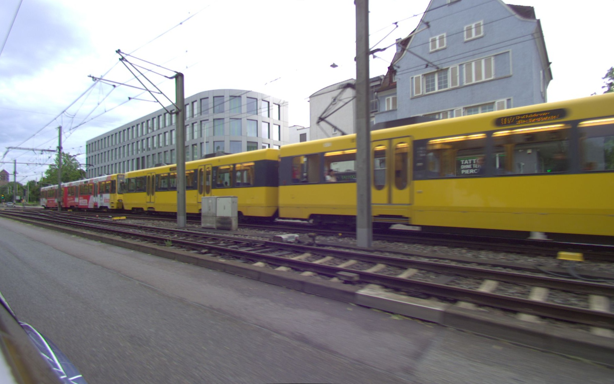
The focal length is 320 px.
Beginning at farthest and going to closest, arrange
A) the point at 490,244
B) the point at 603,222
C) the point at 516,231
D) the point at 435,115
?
the point at 435,115 > the point at 490,244 > the point at 516,231 > the point at 603,222

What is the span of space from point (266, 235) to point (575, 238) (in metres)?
8.69

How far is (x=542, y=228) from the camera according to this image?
7.40 m

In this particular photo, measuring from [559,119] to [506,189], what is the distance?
1840 mm

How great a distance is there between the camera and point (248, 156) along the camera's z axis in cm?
1496

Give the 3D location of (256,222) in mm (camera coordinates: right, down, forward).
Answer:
(-2176, 1480, 15262)

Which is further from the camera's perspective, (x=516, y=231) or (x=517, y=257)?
(x=516, y=231)

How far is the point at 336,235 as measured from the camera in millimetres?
11549

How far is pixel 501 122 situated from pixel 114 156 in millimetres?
85040

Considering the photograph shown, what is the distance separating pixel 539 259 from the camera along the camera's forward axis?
713cm

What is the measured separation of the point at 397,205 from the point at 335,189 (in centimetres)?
242

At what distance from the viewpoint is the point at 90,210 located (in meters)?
33.3

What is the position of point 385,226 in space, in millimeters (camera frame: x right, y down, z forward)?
(2698, 1125, 10305)

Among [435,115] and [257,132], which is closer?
[435,115]

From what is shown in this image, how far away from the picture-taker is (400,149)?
32.4 ft

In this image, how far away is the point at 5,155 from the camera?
38856 mm

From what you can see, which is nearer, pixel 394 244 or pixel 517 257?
pixel 517 257

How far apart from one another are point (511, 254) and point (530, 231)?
702 mm

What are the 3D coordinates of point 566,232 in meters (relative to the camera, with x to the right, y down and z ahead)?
(5.89, 0.90, 7.11)

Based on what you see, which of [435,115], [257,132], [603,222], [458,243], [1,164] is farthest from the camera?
[257,132]

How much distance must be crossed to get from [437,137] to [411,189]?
1617 mm

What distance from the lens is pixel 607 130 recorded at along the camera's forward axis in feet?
27.7

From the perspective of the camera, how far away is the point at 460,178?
8.61 meters
